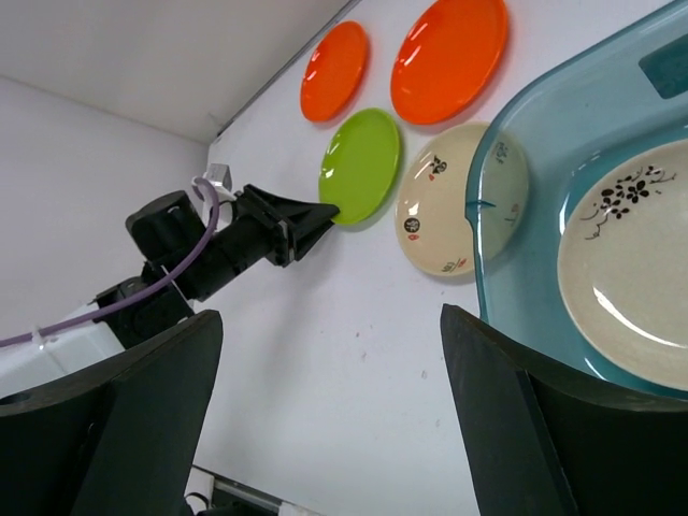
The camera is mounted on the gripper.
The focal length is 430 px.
Pixel (522, 76) — depth? No need to be exact.
Around 39 centimeters.
Find the depth of pixel (509, 92). No need to be exact.
40 centimeters from the camera.
Is the camera closer to pixel (9, 178) than to pixel (456, 69)?
no
Identify whichever of pixel (610, 338) and pixel (124, 257) lies farther from the camera.
Farther: pixel (124, 257)
From this vantage point, how far off is pixel (464, 242)? No need to be exact.
About 40 centimeters.
If I drew a straight line from pixel (124, 257) to pixel (464, 242), how long would it be? No need to be exact.
Around 76 centimeters.
